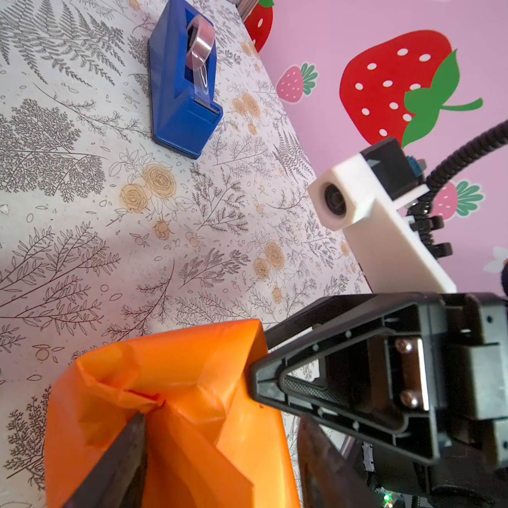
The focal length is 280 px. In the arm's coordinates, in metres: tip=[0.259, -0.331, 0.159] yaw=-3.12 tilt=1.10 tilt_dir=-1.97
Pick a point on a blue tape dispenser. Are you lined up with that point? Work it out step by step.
Blue tape dispenser: pixel (188, 115)
Going straight down, the gripper lands at: (218, 424)
Error right in the picture ~ 0.023 m (measured in the arm's xy plane; from this camera angle, the point appears left of the landing spot)
Error up in the picture ~ 0.261 m
Picture right, in the arm's axes = (cos(yaw), sin(yaw)) = (cos(-3.12), sin(-3.12)) = (-1.000, -0.022)
Picture up, in the arm's axes = (-sin(yaw), cos(yaw)) = (0.022, -1.000)
Move = error right * picture right + error up * picture up = 0.023 * (-1.000, -0.022) + 0.261 * (0.022, -1.000) = (-0.017, -0.262) m
Target = tip + move = (0.259, -0.331) + (-0.017, -0.262) = (0.242, -0.593) m
Distance to move = sqrt((-0.017)**2 + (-0.262)**2) = 0.263 m
Lined up (within 0.02 m)? 0.263 >= 0.02, so no
